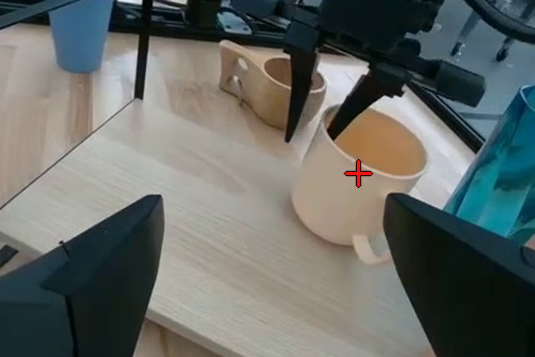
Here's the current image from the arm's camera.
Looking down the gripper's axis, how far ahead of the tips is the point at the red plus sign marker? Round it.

6 inches.

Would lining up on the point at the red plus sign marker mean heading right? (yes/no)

Yes.

